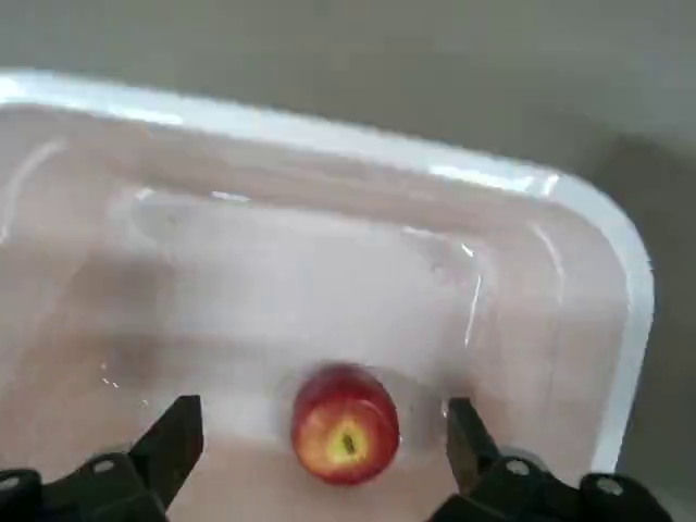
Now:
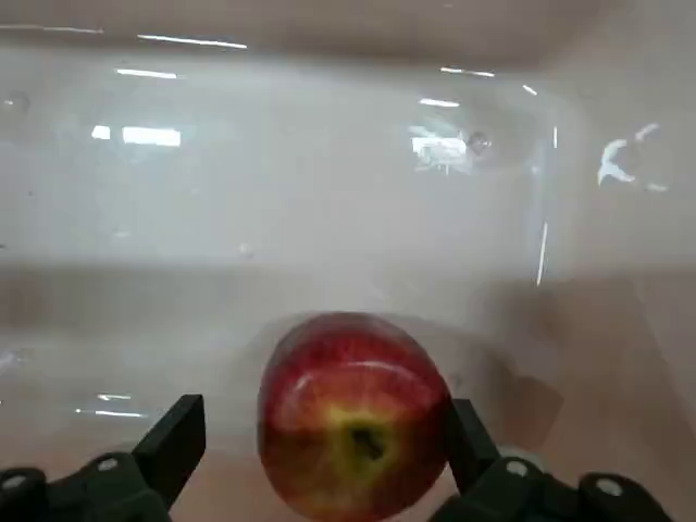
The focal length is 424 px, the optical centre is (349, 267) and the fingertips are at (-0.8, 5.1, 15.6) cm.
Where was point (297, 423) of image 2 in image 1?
[310, 431]
